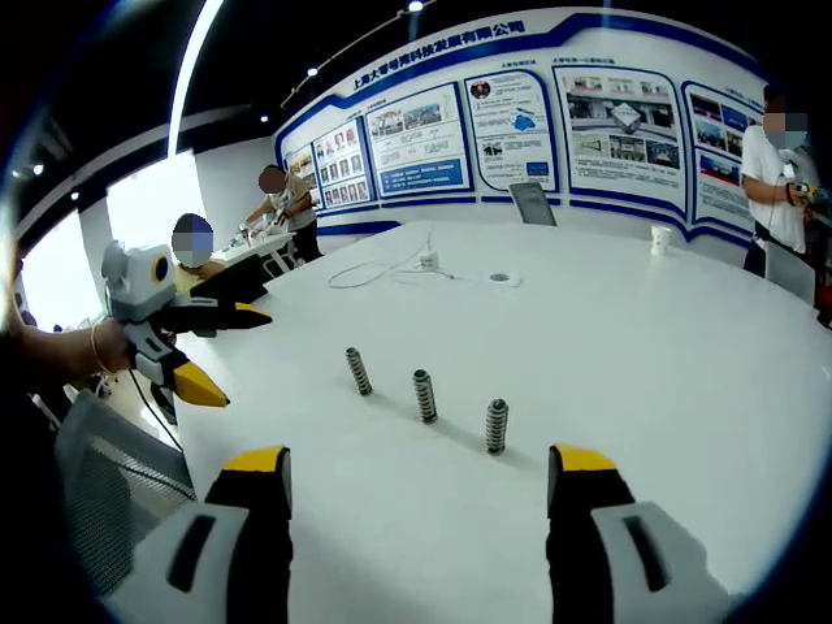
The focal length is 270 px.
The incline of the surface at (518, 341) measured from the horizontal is 0 deg.
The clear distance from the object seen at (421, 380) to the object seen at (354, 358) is 72 millimetres.
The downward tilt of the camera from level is 27 deg.
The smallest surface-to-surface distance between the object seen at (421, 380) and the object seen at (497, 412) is 56 millimetres.
